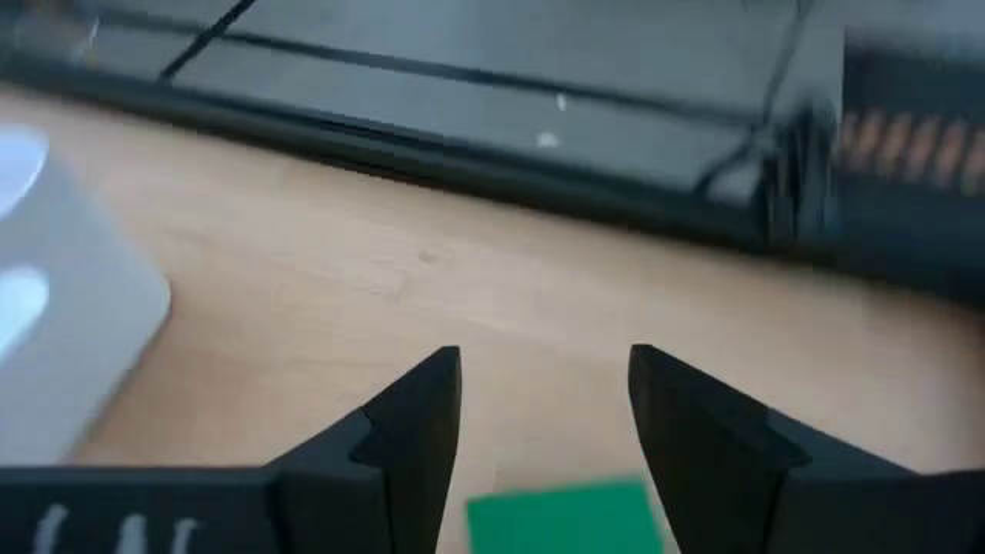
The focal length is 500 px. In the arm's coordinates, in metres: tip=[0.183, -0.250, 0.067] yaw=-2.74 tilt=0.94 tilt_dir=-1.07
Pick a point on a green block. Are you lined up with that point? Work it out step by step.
Green block: pixel (562, 520)
Going straight down, the gripper lands at: (550, 448)
Gap right in the image ≈ 0.002 m
Gap up in the image ≈ -0.023 m
Image right, in the arm's axes = (cos(yaw), sin(yaw)) = (cos(-2.74), sin(-2.74)) = (-0.920, -0.391)
Image up, in the arm's axes = (-sin(yaw), cos(yaw)) = (0.391, -0.920)
Move = gap right · image right + gap up · image up = 0.002 · (-0.920, -0.391) + (-0.023) · (0.391, -0.920) = (-0.011, 0.020) m
New position = tip + move = (0.183, -0.250) + (-0.011, 0.020) = (0.172, -0.230) m
Distance to move = √((-0.011)² + 0.020²) = 0.023 m
Lined up (within 0.02 m)? 0.023 ≥ 0.02, so no
